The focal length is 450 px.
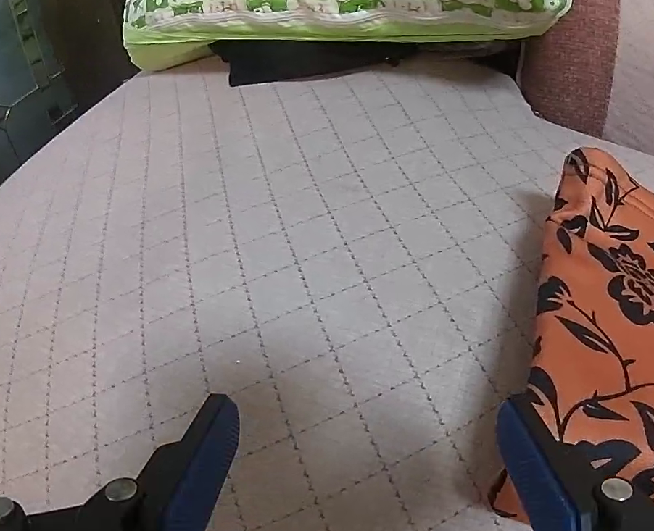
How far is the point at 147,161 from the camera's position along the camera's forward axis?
367 mm

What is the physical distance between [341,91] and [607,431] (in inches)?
14.66

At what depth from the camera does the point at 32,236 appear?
314mm

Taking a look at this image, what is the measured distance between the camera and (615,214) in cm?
22.6

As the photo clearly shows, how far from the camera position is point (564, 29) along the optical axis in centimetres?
35.8

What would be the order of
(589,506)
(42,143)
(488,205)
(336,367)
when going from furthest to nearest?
(42,143)
(488,205)
(336,367)
(589,506)

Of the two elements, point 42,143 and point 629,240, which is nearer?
point 629,240

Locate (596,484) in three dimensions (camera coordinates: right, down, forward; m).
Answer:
(0.053, 0.044, 0.069)

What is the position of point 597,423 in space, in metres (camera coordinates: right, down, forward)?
(0.099, 0.058, 0.135)

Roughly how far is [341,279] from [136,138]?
0.914ft

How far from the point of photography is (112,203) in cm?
33.0

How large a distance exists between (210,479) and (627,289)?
0.20m

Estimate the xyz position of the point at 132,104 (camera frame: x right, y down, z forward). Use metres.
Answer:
(-0.226, -0.185, 0.455)

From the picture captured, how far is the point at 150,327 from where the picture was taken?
0.24 meters

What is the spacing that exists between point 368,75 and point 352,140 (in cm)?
11.9

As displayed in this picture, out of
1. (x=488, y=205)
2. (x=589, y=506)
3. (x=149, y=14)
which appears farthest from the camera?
(x=149, y=14)

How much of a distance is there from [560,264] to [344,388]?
12.5 centimetres

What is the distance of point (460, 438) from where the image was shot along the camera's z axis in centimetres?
18.3

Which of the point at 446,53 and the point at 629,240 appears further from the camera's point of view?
the point at 446,53

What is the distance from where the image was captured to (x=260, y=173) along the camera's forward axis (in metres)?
0.34

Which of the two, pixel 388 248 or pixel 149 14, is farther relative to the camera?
pixel 149 14

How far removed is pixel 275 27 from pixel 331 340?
12.18 inches

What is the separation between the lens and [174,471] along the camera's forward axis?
82 millimetres
